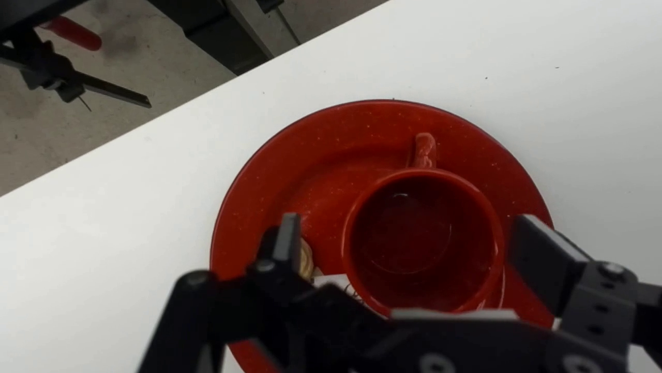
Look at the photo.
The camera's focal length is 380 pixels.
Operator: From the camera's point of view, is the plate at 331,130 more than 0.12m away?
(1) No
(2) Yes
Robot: 2
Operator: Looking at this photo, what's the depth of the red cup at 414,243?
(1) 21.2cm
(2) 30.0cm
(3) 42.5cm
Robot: 2
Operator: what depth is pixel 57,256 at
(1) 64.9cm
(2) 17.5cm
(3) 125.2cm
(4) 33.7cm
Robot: 4
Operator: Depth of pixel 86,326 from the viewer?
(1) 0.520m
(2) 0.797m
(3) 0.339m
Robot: 3
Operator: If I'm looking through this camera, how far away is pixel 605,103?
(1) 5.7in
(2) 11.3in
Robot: 2
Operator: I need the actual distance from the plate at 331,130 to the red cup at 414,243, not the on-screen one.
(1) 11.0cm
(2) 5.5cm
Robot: 1
